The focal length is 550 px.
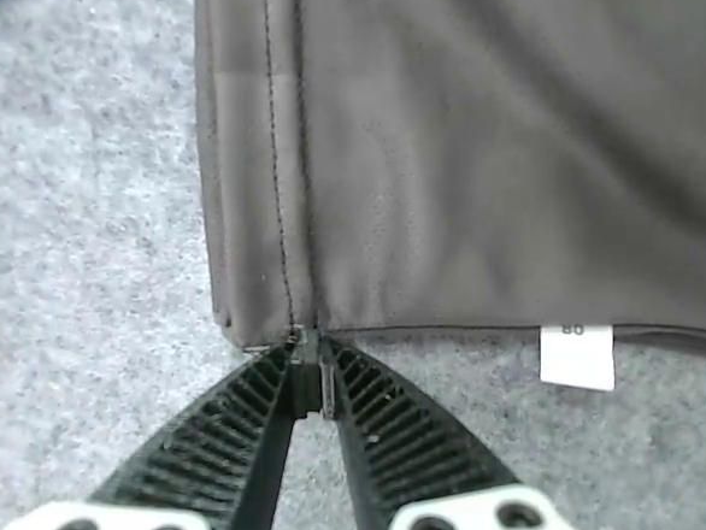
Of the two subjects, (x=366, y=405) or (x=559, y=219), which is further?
(x=559, y=219)

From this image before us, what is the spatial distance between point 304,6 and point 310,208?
4.5 cm

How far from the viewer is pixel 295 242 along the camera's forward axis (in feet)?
0.403

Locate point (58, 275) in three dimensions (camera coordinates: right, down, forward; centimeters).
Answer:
(-7.3, 0.3, 13.5)

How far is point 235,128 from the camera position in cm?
12.0

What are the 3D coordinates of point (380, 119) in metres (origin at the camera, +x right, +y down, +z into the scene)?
(0.006, -0.033, 0.123)

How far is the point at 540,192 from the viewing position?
0.126 m

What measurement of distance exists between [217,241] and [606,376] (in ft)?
0.320

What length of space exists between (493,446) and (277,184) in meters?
0.083

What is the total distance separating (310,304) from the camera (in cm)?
12.5

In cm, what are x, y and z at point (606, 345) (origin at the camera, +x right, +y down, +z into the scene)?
(6.0, 1.9, 13.1)

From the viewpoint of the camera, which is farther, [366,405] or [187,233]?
[187,233]

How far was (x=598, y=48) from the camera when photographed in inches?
4.71

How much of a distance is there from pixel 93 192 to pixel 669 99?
13.3cm

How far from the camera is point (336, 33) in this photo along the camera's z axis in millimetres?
122

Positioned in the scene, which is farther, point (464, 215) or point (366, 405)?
point (464, 215)

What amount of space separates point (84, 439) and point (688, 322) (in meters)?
0.150

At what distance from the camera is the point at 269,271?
0.407 feet

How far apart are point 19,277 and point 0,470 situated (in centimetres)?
5.3

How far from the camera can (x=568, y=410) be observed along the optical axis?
13.5 cm

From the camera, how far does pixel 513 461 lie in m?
0.138
